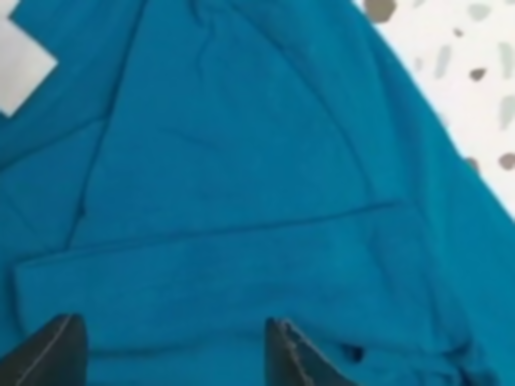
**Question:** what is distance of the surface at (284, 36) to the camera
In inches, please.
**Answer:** 11.5 inches

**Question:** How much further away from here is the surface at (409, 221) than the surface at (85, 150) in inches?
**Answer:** 2.8 inches

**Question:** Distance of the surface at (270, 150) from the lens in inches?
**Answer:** 11.4 inches

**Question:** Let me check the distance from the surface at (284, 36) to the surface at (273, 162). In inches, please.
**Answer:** 2.1 inches

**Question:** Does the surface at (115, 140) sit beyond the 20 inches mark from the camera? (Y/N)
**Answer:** N

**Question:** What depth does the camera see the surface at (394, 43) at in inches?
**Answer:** 12.9 inches

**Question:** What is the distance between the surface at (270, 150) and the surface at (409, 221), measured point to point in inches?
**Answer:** 3.0 inches

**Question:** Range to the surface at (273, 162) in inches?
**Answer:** 11.4 inches

